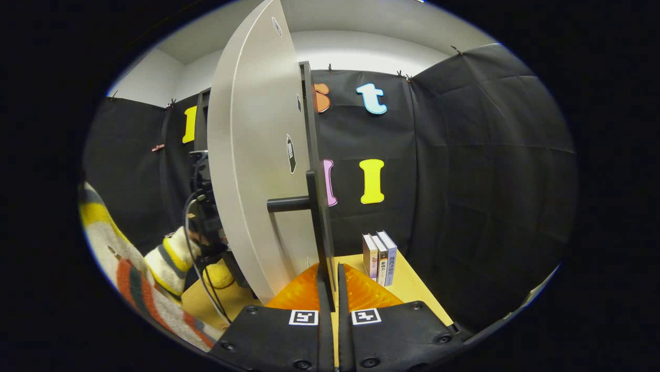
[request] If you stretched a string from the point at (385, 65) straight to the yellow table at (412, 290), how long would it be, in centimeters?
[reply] About 44.5 centimeters apart.
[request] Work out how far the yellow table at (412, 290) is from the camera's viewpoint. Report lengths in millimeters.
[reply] That's 140 millimeters.
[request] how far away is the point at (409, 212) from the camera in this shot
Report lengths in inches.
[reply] The depth is 11.4 inches.
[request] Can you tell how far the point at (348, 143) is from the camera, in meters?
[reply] 0.272 meters, roughly.
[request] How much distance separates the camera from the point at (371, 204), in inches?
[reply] I'd estimate 11.3 inches.
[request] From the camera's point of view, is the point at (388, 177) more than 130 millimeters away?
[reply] Yes
